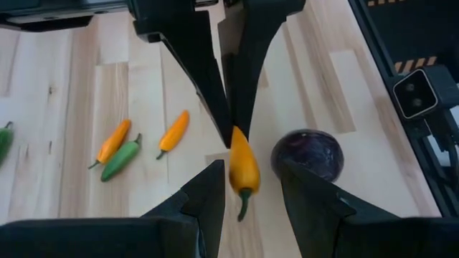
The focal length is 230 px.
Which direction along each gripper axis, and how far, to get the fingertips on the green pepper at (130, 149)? Left 12.3cm, down 5.1cm, forward 13.8cm
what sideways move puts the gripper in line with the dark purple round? Right 5.8cm
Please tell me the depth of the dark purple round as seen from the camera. 20.8cm
